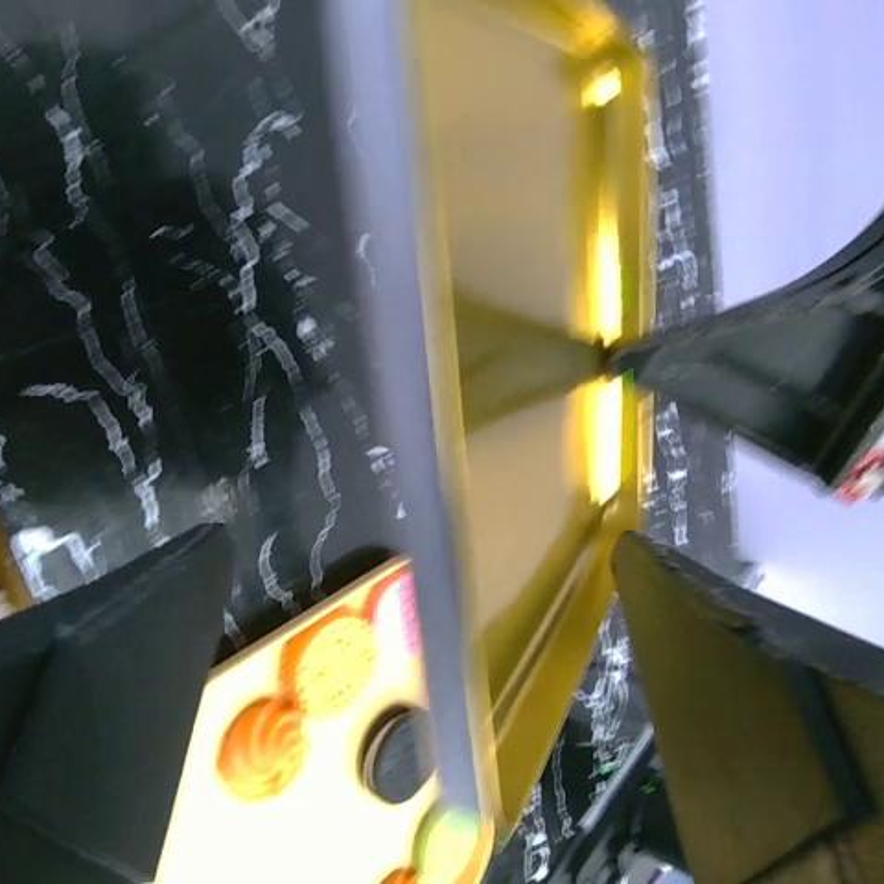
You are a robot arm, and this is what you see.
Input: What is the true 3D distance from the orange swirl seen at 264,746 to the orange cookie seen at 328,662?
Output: around 42 millimeters
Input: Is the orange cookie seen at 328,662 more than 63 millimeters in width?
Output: no
